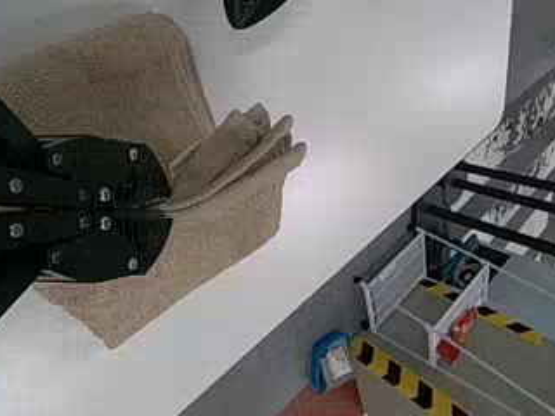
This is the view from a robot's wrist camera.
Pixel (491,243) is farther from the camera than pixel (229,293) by 241.5 centimetres.
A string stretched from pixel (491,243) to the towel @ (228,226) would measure 303.3 centimetres.
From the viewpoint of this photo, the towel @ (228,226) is 35.1 centimetres away.
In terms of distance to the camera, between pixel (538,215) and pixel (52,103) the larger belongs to pixel (538,215).
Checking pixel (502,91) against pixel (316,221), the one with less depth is pixel (316,221).
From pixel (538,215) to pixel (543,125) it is 118.6 centimetres.
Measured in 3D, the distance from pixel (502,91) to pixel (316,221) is 49.7 centimetres.
